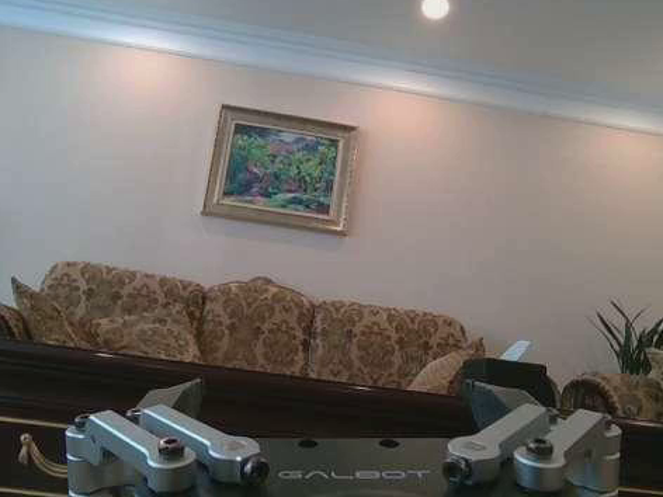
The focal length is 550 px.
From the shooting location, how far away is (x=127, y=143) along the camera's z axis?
9.428 ft

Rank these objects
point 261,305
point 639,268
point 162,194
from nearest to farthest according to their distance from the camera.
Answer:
point 261,305 < point 162,194 < point 639,268

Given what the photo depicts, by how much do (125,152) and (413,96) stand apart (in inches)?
64.32

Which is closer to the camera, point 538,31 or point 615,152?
point 538,31

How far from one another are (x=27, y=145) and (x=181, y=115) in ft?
2.657

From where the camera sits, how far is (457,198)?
3.074 meters

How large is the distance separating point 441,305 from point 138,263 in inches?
62.10

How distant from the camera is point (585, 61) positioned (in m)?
3.105

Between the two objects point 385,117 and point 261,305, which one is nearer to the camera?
point 261,305

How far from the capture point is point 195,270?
2.762 m

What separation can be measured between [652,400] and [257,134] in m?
2.188

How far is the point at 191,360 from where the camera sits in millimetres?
2218

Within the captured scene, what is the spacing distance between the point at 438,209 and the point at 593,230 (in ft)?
2.959

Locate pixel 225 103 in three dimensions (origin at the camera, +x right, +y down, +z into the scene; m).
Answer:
(-0.583, -0.796, 3.005)

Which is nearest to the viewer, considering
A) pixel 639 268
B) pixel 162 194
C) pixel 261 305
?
pixel 261 305

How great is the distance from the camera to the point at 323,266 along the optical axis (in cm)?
286.8

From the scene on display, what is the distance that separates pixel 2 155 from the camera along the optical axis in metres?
2.757

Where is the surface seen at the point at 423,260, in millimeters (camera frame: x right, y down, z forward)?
(487, 65, 2953)

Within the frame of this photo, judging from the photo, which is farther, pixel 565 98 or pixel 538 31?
pixel 565 98

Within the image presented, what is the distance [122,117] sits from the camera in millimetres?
2906

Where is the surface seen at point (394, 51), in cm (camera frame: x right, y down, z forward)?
(35.4, -113.1, 318.9)

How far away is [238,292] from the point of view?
253.9 centimetres

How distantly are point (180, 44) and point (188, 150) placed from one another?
0.640 meters
